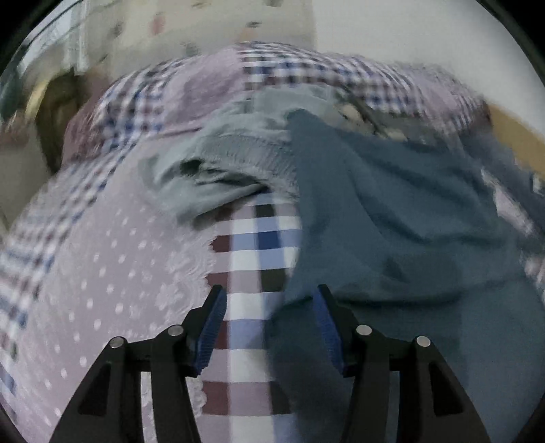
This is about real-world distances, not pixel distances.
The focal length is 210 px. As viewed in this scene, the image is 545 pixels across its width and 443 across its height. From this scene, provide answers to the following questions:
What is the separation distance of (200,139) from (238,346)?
25.0 centimetres

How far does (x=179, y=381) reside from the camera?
0.05 m

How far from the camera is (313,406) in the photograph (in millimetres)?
99

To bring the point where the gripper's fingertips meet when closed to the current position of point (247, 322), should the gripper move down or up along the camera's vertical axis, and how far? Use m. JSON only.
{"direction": "down", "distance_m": 0.030}

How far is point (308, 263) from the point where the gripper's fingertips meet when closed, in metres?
0.06

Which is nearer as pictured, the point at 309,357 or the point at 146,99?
the point at 309,357

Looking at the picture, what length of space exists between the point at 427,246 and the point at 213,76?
1.881 feet

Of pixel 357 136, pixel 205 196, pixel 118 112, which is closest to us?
pixel 205 196

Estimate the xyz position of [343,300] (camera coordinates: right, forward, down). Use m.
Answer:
(0.058, 0.150, 0.049)

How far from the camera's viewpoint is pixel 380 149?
25.8 cm

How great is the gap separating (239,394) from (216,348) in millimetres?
39

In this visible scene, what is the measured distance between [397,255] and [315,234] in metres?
0.08

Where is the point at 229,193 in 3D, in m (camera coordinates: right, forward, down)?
(-0.047, 0.245, -0.052)

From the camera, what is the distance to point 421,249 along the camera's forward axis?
17.8 centimetres

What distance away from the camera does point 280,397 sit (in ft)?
0.34

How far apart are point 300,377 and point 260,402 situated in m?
0.03

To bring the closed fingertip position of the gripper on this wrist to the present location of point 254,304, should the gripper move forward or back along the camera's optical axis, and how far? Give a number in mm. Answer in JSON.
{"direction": "forward", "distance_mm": 30}

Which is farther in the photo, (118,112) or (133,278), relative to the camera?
(118,112)

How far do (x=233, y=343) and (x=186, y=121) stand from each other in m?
0.53

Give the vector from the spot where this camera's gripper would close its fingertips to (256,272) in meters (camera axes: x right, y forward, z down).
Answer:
(-0.010, 0.054, -0.003)

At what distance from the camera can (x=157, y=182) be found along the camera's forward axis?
0.28 m

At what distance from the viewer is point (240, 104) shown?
287mm

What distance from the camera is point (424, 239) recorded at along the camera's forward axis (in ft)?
0.61

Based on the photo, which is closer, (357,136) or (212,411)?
(212,411)

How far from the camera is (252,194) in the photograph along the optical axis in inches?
10.67

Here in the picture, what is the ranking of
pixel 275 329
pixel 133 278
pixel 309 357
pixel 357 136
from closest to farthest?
pixel 309 357, pixel 275 329, pixel 133 278, pixel 357 136

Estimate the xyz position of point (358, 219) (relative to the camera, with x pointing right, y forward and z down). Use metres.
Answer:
(0.087, 0.189, -0.017)
